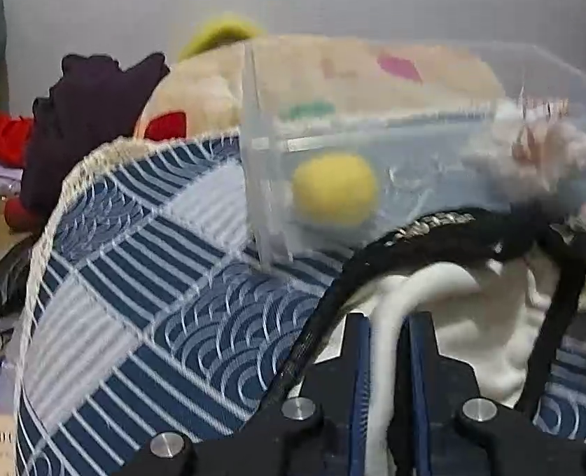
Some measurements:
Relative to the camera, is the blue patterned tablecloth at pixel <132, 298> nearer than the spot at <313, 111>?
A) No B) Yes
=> B
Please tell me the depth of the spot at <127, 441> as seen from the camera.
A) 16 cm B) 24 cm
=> A
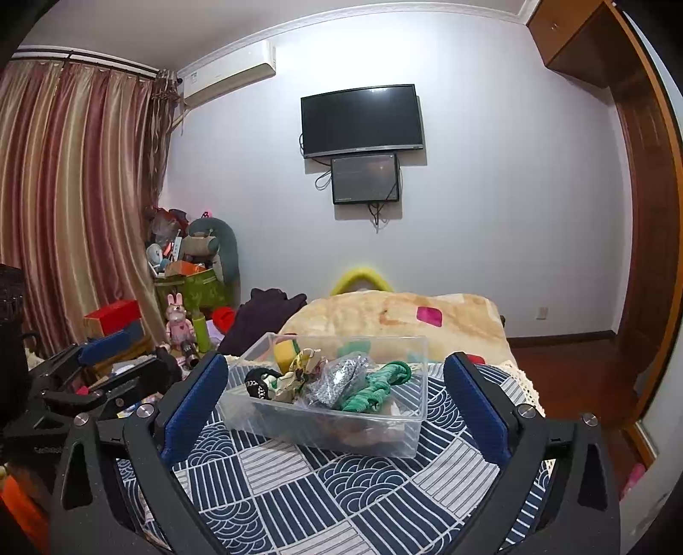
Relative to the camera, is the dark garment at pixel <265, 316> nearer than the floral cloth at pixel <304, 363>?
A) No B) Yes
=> A
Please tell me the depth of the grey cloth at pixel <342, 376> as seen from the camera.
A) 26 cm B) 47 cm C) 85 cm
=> A
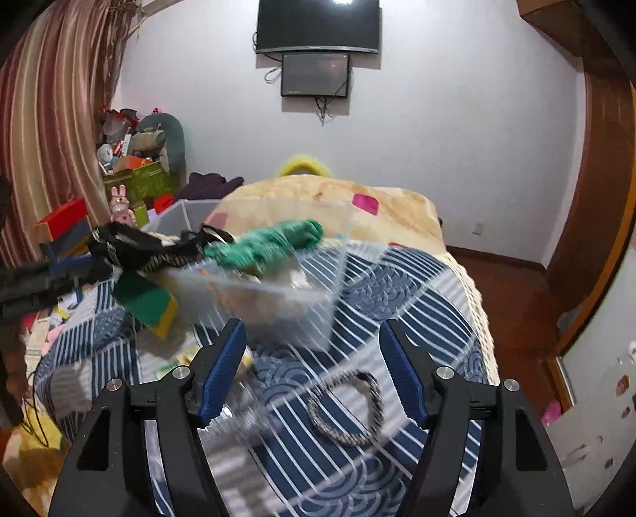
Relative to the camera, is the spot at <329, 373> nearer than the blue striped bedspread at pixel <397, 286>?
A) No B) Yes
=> B
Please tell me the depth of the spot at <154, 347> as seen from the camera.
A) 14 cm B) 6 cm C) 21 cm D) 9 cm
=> C
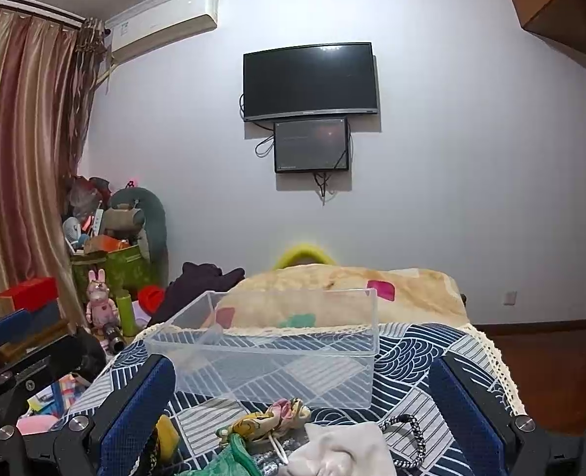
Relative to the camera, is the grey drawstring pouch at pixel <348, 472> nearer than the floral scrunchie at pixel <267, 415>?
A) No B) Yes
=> B
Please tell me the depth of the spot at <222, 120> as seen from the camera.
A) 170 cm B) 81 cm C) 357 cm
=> A
